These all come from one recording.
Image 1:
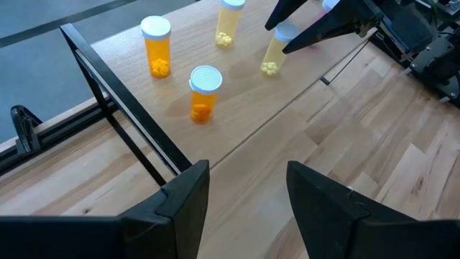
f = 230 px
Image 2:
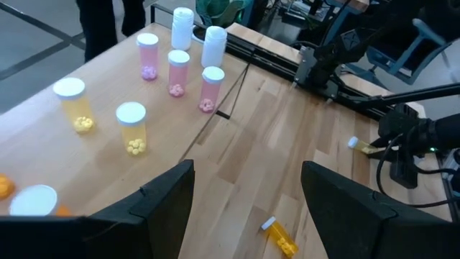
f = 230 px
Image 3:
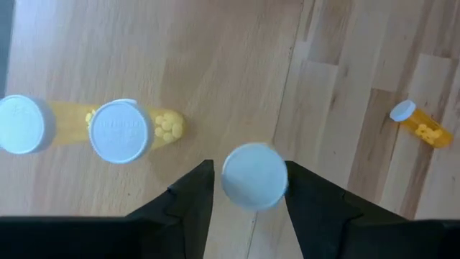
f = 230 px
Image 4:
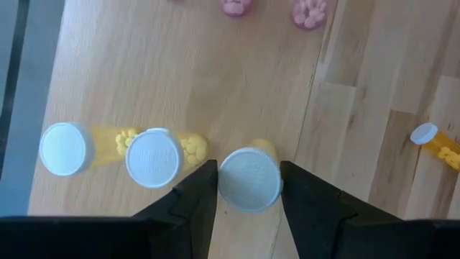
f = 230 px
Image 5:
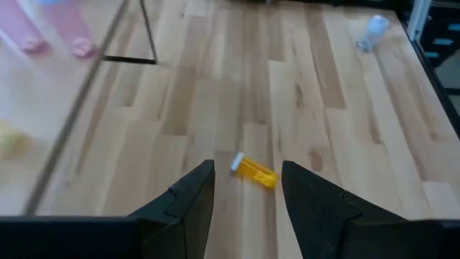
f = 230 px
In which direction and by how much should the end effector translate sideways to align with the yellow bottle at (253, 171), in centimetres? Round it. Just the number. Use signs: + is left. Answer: -2
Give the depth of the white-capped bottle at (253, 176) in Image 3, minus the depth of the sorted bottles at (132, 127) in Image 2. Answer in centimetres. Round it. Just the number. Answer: -13
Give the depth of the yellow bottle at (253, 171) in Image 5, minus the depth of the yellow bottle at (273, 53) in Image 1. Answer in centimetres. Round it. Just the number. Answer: 6
